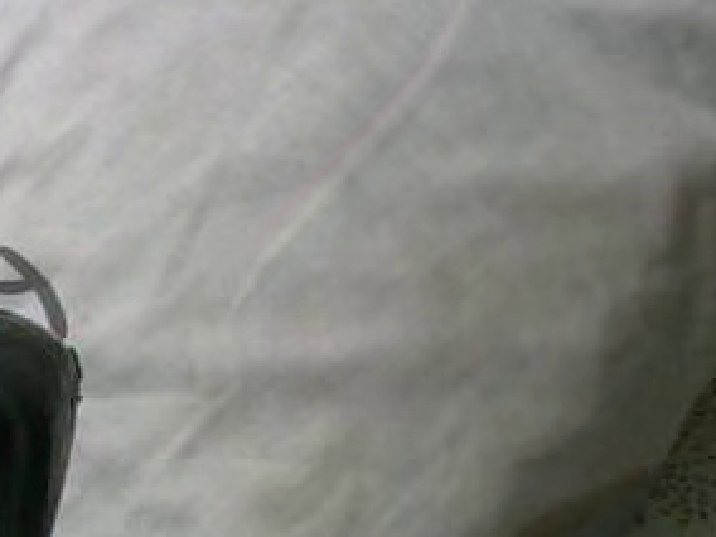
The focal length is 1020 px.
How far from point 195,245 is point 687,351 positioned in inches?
6.44

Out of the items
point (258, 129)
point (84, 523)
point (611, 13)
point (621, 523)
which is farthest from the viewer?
point (621, 523)

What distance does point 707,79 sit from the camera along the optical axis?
1.123ft

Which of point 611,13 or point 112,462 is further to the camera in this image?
point 611,13

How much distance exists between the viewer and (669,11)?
346 mm

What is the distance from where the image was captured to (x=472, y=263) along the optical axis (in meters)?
0.294

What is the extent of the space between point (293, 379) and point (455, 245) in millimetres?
62

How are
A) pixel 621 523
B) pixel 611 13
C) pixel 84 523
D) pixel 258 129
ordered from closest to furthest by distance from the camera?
pixel 84 523, pixel 258 129, pixel 611 13, pixel 621 523

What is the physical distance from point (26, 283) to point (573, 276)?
15.6 centimetres

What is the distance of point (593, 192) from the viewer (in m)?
0.313

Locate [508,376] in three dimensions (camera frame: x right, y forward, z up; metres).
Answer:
(0.042, 0.288, -0.031)

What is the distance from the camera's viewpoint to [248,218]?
28.7 centimetres

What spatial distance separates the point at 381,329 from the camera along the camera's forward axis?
280 millimetres

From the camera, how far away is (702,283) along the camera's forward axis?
33.3 centimetres

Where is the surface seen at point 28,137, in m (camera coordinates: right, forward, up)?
(-0.096, 0.299, 0.038)

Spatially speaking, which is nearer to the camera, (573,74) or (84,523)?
(84,523)

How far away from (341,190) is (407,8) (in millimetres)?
70

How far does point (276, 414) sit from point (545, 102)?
0.130 m

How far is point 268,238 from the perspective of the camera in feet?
0.935

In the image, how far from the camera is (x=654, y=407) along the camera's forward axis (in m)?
0.330

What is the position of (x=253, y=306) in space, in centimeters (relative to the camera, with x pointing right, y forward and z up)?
(-2.9, 27.7, -1.0)

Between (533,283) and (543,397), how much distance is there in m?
0.033

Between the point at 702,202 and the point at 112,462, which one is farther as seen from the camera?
the point at 702,202
